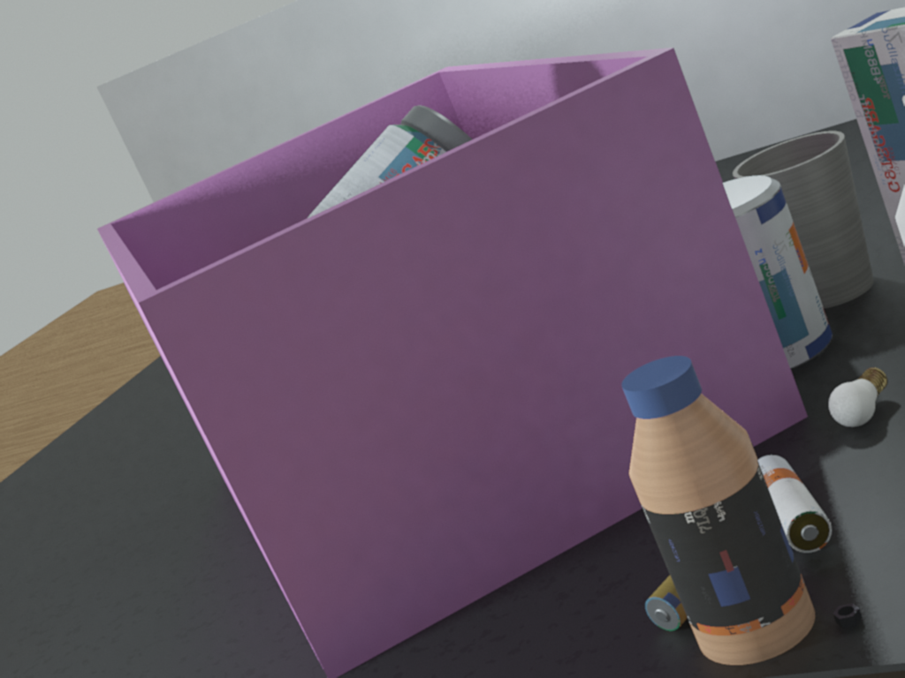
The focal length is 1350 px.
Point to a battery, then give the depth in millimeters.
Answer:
(795,506), 626 millimeters

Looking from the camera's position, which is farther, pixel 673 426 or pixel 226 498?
pixel 226 498

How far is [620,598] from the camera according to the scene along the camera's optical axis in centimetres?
65.5

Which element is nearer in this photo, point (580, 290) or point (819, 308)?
point (580, 290)

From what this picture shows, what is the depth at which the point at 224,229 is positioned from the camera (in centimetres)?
103.0

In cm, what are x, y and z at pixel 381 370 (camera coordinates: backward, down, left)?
(-67.7, 1.6, 3.6)

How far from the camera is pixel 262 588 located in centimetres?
84.1

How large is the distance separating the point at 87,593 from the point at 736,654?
54.6cm

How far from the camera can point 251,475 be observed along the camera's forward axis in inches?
26.22

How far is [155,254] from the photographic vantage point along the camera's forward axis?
3.339ft

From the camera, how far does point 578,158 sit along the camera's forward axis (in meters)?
0.689

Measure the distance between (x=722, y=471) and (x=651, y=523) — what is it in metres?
0.042

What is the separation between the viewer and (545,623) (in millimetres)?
662

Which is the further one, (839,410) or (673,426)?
(839,410)

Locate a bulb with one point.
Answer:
[857, 398]

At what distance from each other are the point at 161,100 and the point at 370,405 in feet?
3.328

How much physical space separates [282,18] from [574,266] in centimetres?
88.8

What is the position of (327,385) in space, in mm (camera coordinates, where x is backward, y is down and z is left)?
(-670, 23, 62)

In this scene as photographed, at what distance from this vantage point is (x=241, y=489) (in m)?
0.666
